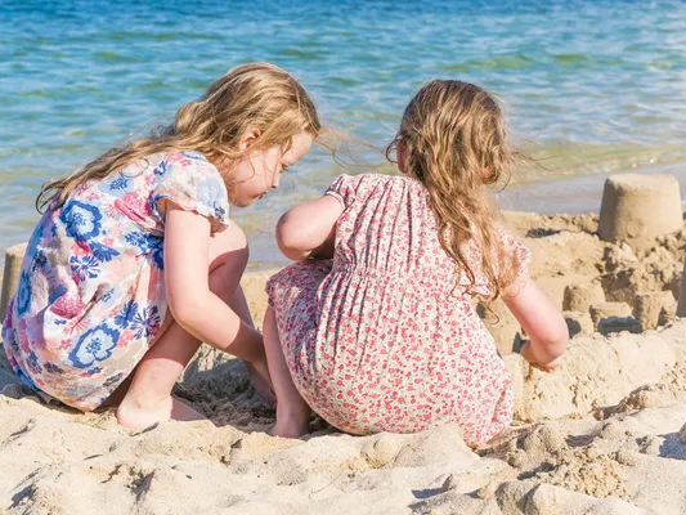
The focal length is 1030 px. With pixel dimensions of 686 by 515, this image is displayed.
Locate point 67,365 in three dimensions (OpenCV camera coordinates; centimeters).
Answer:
(-67, 26, 252)

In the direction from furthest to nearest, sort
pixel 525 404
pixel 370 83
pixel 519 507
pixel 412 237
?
1. pixel 370 83
2. pixel 525 404
3. pixel 412 237
4. pixel 519 507

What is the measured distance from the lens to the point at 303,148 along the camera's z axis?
268 cm

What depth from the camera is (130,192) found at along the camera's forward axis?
8.31ft

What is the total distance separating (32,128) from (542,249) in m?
4.22

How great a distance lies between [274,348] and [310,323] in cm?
19

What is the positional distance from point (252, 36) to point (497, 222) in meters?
10.4

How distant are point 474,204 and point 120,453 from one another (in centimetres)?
99

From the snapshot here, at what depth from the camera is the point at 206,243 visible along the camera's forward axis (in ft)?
8.08

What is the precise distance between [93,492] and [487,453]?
0.92 meters

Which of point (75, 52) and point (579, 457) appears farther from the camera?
point (75, 52)

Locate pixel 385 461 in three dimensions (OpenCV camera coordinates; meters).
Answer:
(0.09, 0.45, 2.29)

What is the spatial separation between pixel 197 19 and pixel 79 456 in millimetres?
12107

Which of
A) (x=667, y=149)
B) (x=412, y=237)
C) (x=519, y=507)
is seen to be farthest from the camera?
(x=667, y=149)

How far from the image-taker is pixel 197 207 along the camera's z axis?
244 centimetres

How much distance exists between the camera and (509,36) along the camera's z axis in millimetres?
13745

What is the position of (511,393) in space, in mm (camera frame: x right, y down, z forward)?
(415, 334, 2552)

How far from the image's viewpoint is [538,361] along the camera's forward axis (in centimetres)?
272

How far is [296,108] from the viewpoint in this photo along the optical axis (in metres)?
2.63

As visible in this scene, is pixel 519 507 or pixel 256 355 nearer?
pixel 519 507

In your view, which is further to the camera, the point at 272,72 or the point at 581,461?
the point at 272,72

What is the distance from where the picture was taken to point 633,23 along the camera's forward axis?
16.2 meters

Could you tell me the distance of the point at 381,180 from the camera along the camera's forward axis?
2.46 metres
